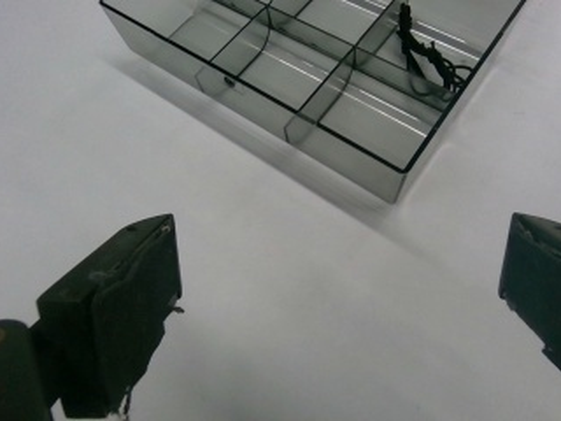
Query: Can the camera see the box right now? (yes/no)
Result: yes
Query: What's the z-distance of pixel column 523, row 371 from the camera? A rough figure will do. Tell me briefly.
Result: Estimated at 6 in.
